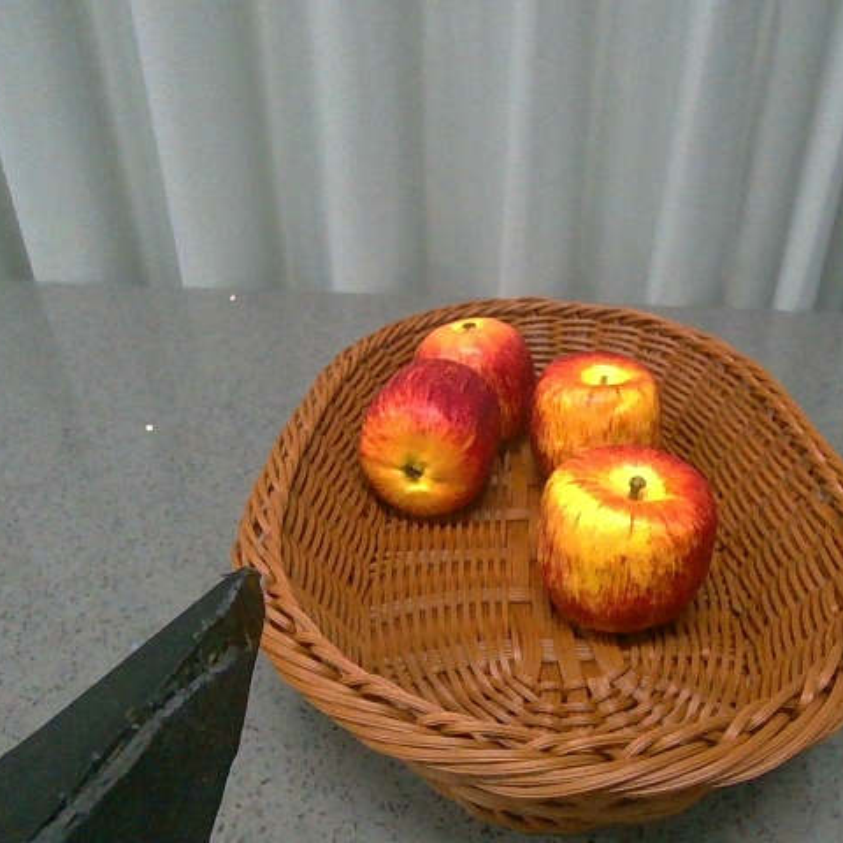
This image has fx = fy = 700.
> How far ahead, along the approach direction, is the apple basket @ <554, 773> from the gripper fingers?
26 mm
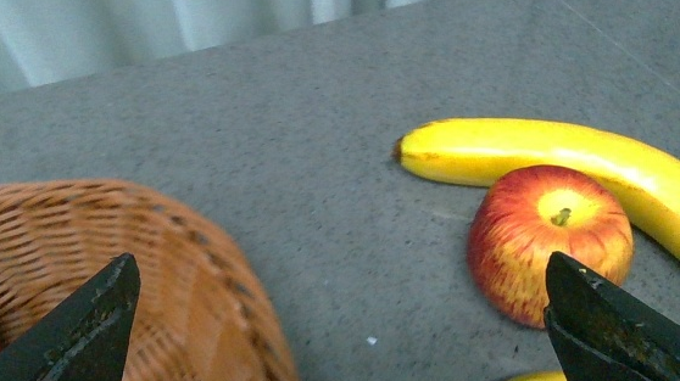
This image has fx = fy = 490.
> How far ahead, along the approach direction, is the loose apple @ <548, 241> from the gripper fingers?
83 mm
